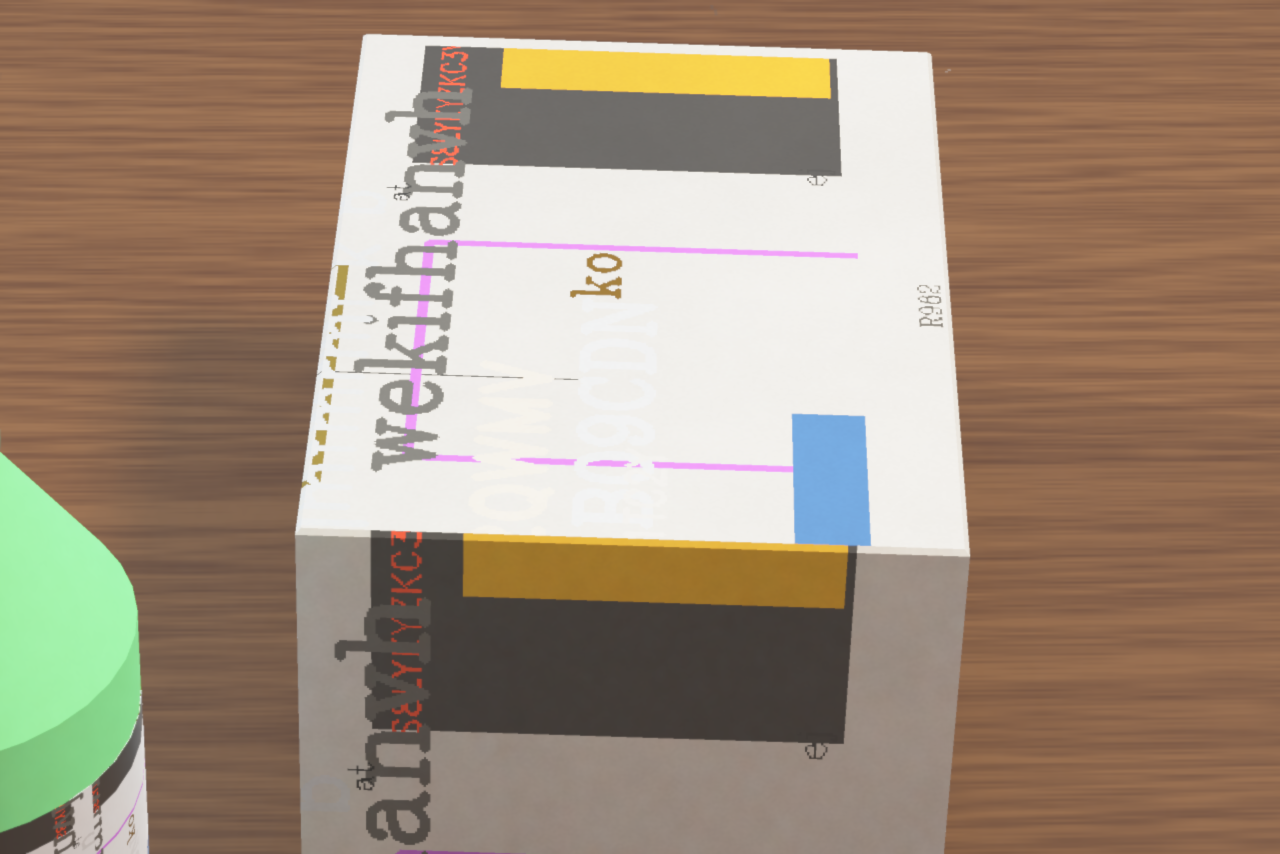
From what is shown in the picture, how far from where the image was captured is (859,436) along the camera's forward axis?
0.695 m

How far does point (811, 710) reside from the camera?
68.8 cm

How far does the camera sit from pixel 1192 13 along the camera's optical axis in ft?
3.129

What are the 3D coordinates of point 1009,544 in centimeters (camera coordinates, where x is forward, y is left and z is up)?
(79.1, -6.6, -2.1)

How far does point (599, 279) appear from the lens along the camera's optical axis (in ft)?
2.395

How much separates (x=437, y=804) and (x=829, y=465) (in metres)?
0.083

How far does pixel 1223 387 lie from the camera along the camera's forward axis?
83.4 cm

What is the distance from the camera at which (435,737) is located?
692mm

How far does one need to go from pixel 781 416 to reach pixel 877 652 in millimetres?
43

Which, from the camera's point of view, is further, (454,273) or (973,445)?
(973,445)

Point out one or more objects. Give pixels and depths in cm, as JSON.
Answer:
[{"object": "box", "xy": [633, 458], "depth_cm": 68.8}]

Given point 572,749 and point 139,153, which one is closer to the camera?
point 572,749

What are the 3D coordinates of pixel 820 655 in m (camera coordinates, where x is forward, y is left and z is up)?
(0.682, -0.028, -0.035)

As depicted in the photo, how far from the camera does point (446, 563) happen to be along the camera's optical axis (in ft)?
2.207

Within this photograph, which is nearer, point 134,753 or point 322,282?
point 134,753

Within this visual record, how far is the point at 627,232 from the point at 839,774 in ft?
0.345

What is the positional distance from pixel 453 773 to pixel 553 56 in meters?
0.154

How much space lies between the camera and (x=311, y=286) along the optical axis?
0.854 meters
